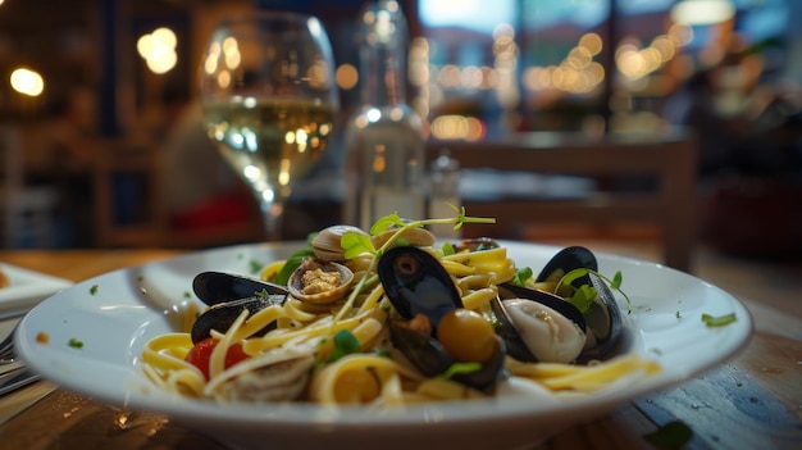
farther from camera (the black mussel shell at (442, 360) vs the wine glass at (268, 101)):
The wine glass.
which farther point (623, 287) or point (259, 149):
Point (259, 149).
distance from camera to the open mussel at (427, 316):
37.5 centimeters.
